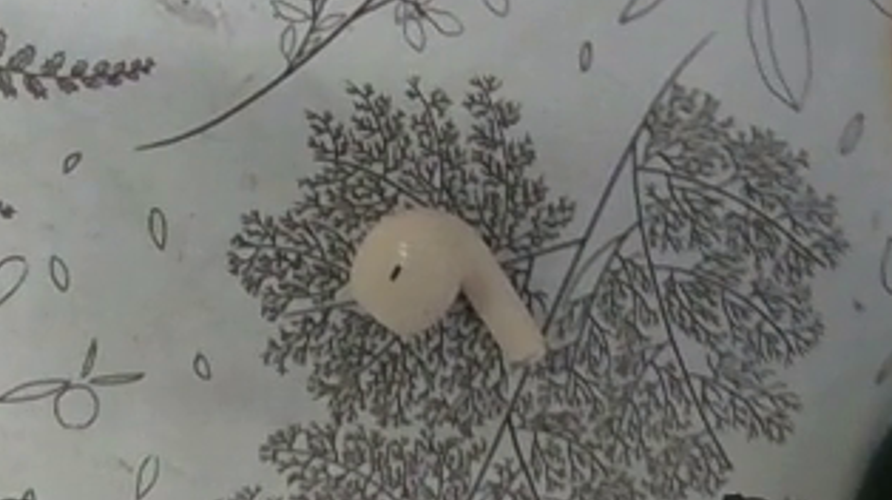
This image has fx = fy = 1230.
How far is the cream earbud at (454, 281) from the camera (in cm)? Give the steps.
Actual size ~ 2.4 cm
Opposite edges: (357, 258), (517, 297)
Size in pixels = sqrt((517 - 357)**2 + (297 - 258)**2) = 165 px
Distance = focal length * actual size / size in pixels = 1230 * 2.4 / 165 = 17.9 cm
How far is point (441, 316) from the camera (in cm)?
18.2
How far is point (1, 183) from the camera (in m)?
0.17
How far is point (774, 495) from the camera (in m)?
0.20
